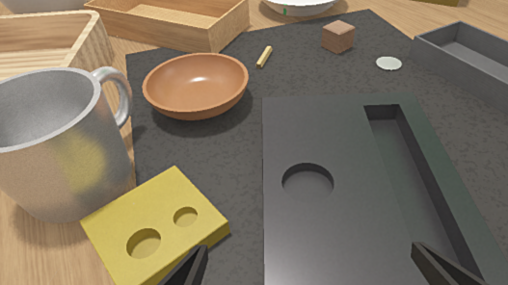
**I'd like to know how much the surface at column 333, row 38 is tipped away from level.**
90 deg

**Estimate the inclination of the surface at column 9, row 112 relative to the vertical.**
2 deg

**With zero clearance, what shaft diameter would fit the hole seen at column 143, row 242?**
2 centimetres

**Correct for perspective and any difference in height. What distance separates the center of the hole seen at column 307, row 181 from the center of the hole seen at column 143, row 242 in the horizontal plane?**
10 centimetres

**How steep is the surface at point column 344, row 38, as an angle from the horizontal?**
89 deg

